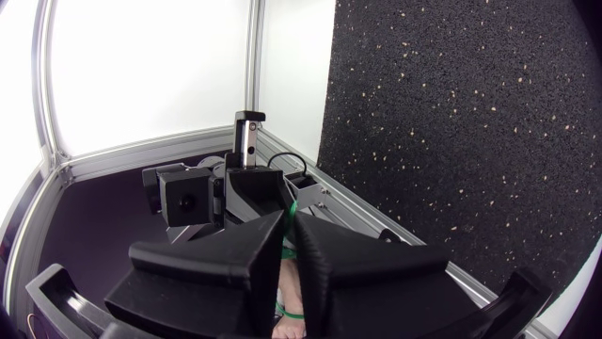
[INFO] estimated depth of point 167,156: 613 mm
[INFO] measured depth of point 343,199: 416 mm
[INFO] sensor-to-point 356,153 distance: 393 mm
[INFO] point 210,183 depth: 179 mm
[INFO] point 308,98 depth estimate: 498 mm
[INFO] point 172,39 depth from viewpoint: 510 mm
[INFO] true distance point 210,183 to point 308,98: 377 mm
